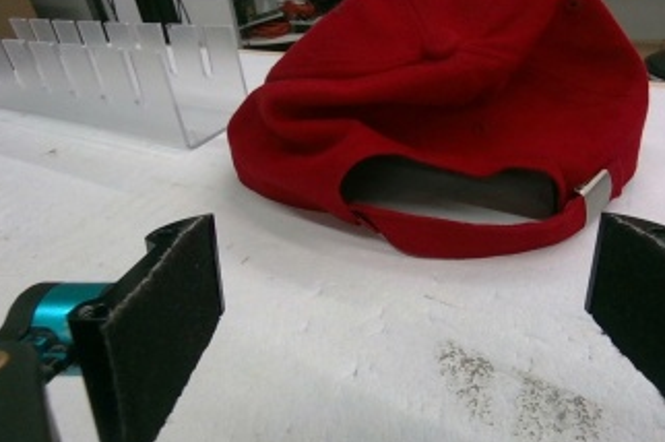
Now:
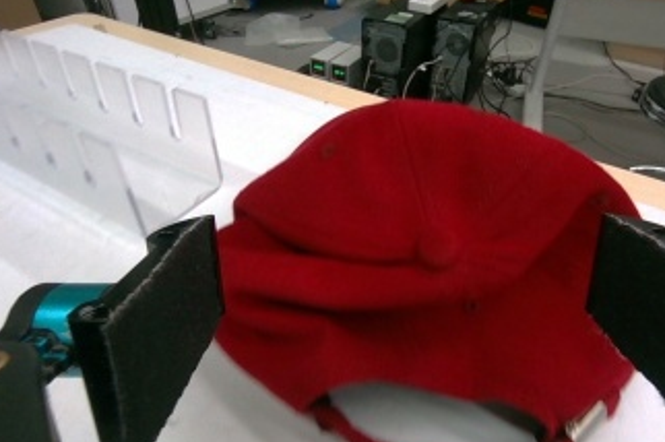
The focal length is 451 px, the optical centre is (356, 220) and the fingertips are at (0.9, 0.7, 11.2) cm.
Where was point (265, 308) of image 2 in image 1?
[298, 120]
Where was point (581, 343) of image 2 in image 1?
[580, 120]
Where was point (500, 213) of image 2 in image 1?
[490, 15]
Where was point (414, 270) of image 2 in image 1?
[422, 64]
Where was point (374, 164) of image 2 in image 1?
[381, 7]
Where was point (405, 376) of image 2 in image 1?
[426, 157]
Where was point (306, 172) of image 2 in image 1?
[325, 28]
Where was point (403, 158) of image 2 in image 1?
out of view
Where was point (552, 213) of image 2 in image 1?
[534, 9]
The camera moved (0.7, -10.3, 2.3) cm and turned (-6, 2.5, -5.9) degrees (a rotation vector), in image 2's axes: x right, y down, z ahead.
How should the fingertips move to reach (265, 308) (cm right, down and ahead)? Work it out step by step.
Match in image 1: (298, 120)
Lens distortion: small
With the camera's turn undone = (298, 120) rotated by (6, -2.5, 5.9) degrees = (289, 62)
Parallax in y = 62 - 308 = -246 px
Pixels from centre = 62 - 220 = -158 px
Depth = (focal length * move down - pixels from centre * move ahead) / parallax = (451 * (-10.3) - (-158) * 2.3) / (-246) = (-4645.3 - (-363.4)) / (-246) = -4281.9 / (-246) = 17.4 cm
Right of the camera = (x - centre x) * depth / focal length = (265 - 356) * 17.4 / 451 = -3.5 cm
Down from the camera = (y - centre y) * depth / focal length = (308 - 220) * 17.4 / 451 = 3.4 cm
Offset = (right, down, depth) - fingertips = (-3.5, 3.4, 17.4) - (0.9, 0.7, 11.2) = (-4.4, 2.7, 6.2) cm
Between the fingers? no
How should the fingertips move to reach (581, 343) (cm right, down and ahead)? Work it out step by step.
Match in image 1: (580, 120)
Lens distortion: small
With the camera's turn undone = (580, 120) rotated by (6, -2.5, 5.9) degrees = (573, 95)
Parallax in y = 95 - 343 = -248 px
Pixels from centre = 95 - 220 = -125 px
Depth = (focal length * move down - pixels from centre * move ahead) / parallax = (451 * (-10.3) - (-125) * 2.3) / (-248) = (-4645.3 - (-287.5)) / (-248) = -4357.8 / (-248) = 17.6 cm
Right of the camera = (x - centre x) * depth / focal length = (581 - 356) * 17.6 / 451 = 8.8 cm
Down from the camera = (y - centre y) * depth / focal length = (343 - 220) * 17.6 / 451 = 4.8 cm
Offset = (right, down, depth) - fingertips = (8.8, 4.8, 17.6) - (0.9, 0.7, 11.2) = (7.9, 4.1, 6.4) cm
Between the fingers? no
